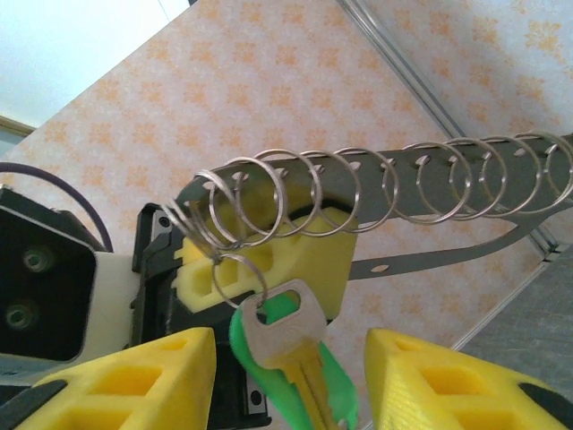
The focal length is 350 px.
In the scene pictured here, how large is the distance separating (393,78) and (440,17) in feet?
0.587

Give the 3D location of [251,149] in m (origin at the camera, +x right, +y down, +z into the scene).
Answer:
(-0.086, -0.139, 0.775)

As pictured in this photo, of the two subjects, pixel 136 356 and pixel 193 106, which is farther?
pixel 193 106

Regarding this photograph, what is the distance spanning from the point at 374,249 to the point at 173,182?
0.473 m

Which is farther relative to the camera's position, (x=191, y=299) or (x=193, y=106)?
(x=193, y=106)

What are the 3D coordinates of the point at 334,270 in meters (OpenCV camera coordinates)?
(0.014, 0.018, 0.108)

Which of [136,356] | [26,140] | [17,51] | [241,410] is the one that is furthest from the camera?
[17,51]

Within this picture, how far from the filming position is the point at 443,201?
9.8 cm

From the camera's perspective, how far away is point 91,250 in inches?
4.95

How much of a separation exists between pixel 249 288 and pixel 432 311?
0.807 metres

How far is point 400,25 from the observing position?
725 millimetres

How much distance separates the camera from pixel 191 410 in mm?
74

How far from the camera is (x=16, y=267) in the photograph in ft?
0.329

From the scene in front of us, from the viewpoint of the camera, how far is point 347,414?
95 millimetres

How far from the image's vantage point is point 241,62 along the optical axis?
2.537 ft

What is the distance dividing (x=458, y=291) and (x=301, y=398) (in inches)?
32.57

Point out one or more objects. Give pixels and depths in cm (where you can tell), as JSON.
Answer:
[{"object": "keys", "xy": [300, 344], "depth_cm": 9.4}, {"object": "keyring", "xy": [285, 331]}]

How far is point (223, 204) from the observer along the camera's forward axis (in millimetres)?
95
